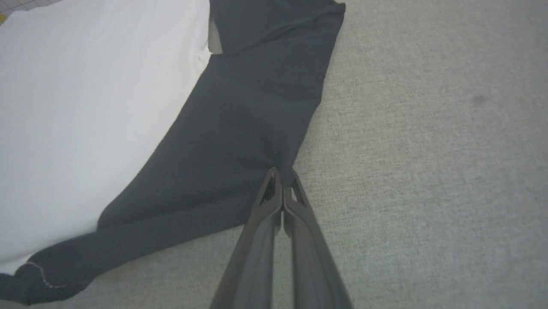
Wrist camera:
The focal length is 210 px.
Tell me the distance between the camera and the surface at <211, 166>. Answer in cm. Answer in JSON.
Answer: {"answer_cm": 18}
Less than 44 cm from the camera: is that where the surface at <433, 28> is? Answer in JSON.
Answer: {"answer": true}
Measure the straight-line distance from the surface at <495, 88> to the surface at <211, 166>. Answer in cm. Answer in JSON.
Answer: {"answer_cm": 27}
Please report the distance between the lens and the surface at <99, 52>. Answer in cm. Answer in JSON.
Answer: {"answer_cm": 24}
